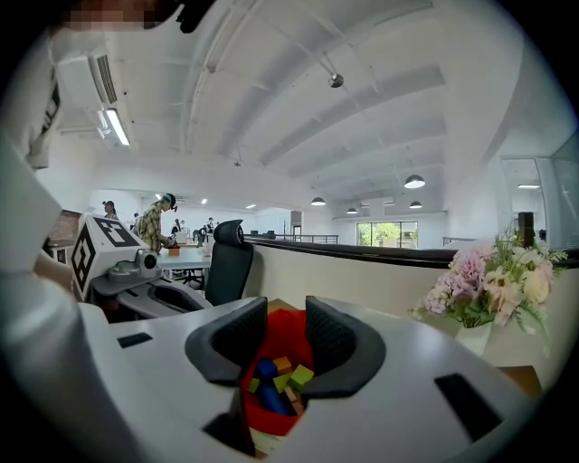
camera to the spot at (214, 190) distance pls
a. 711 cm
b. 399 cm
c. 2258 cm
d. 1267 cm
b.
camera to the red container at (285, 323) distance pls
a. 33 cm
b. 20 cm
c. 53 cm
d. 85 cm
b.
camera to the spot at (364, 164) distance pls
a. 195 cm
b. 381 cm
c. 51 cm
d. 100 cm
b.
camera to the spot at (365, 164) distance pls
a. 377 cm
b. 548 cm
a.
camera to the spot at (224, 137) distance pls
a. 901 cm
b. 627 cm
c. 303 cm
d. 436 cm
c.
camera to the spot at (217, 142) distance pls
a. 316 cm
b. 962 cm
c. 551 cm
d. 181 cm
a.
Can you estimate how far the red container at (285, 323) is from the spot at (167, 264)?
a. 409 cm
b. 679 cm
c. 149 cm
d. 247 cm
c.
